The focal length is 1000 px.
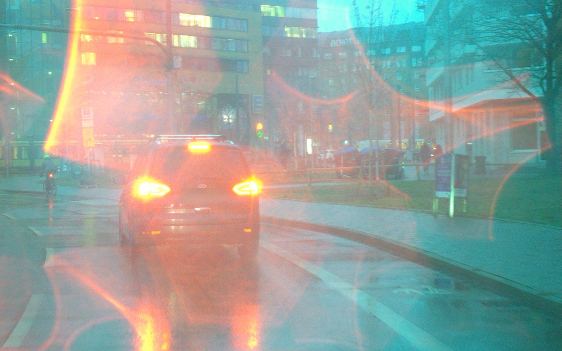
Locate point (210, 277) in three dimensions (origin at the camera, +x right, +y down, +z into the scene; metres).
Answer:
(-0.91, 1.39, 13.24)

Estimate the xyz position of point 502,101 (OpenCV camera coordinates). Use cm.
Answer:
(1230, -388, 5535)

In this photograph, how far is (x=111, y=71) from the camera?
47261 mm

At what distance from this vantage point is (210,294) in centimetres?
1326

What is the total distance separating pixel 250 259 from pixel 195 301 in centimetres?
91

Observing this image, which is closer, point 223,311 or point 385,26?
point 223,311

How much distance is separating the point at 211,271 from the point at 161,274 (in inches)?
26.8

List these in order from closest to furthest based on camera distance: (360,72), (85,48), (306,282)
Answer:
(306,282), (360,72), (85,48)

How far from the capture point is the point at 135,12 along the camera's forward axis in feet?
154

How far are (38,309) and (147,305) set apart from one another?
3.25 m

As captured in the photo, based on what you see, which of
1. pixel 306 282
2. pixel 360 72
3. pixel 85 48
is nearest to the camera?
pixel 306 282

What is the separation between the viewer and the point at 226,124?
44.0 feet

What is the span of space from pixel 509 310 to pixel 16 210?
39.0m

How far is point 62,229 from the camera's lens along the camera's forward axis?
46944 mm

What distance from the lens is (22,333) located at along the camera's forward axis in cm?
863

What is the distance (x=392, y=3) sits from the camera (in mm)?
28009

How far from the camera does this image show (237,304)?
522 inches

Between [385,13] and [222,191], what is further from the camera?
[385,13]

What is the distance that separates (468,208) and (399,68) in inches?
240

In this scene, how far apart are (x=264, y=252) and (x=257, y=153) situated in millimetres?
1333

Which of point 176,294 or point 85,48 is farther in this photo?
point 85,48

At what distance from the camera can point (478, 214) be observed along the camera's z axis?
20.1 m

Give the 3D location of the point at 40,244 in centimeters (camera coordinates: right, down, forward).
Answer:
(-1110, 335, 4663)
